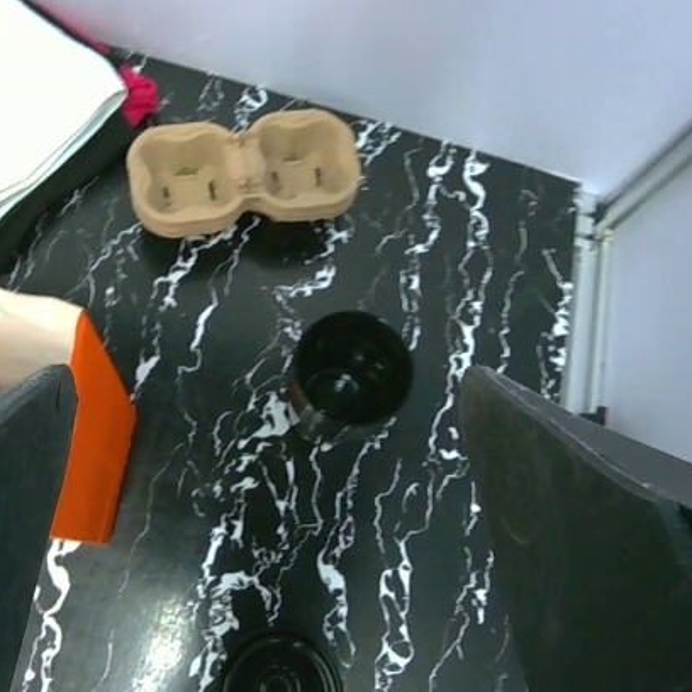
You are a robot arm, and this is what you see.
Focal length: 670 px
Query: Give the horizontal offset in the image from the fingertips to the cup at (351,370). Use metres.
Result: Right by 0.069 m.
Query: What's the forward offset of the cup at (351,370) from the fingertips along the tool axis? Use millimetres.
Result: About 230 mm.
